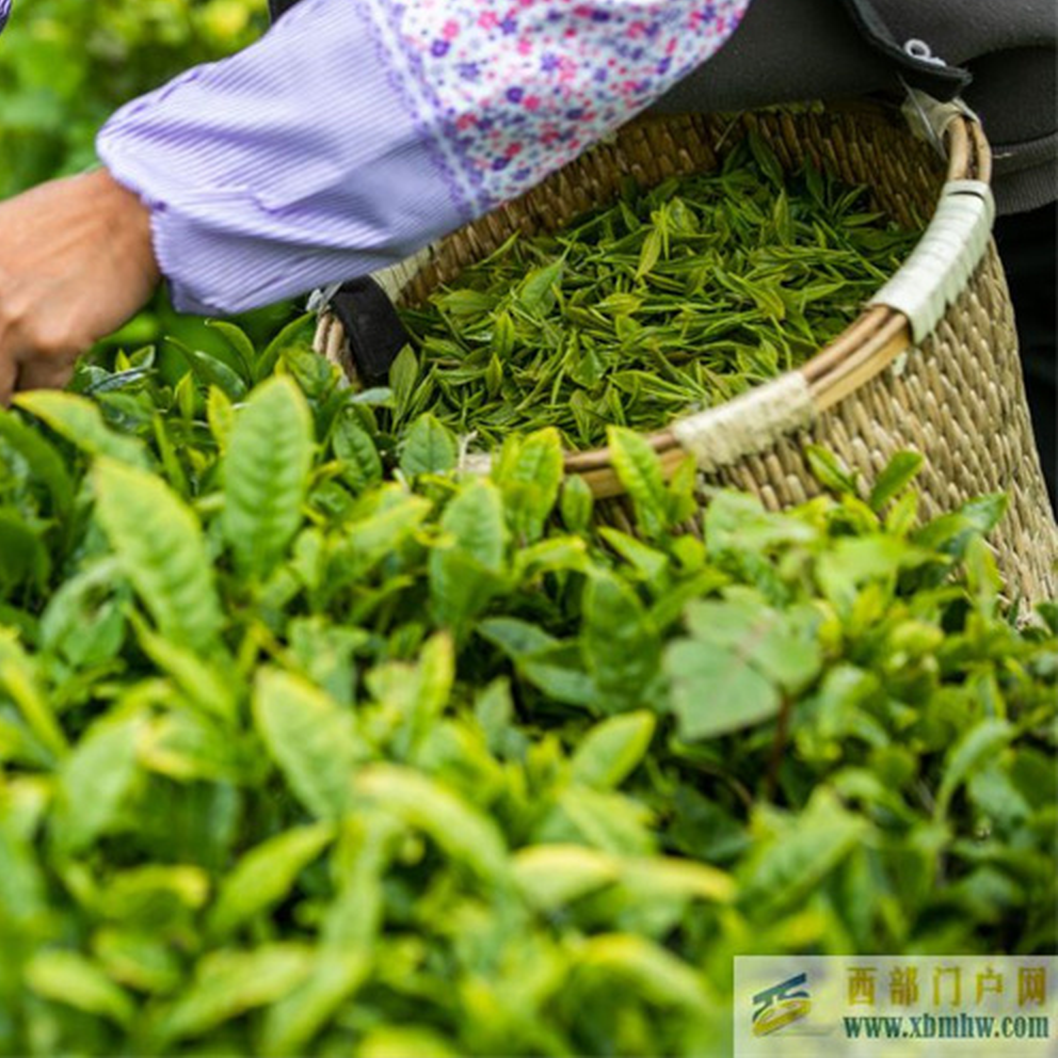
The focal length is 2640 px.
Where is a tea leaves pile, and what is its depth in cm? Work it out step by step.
Position in the image: (649, 306)
Edge pixels: (397, 391), (918, 233)
Size in pixels = √((918 - 397)² + (391 - 233)²) = 544 px
Real size ≈ 25.7 cm
Distance = focal length · real size / size in pixels = 2640 · 25.7 / 544 = 124.7 cm
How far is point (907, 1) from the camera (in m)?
1.188
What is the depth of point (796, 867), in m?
0.888
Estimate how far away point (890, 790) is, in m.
0.945
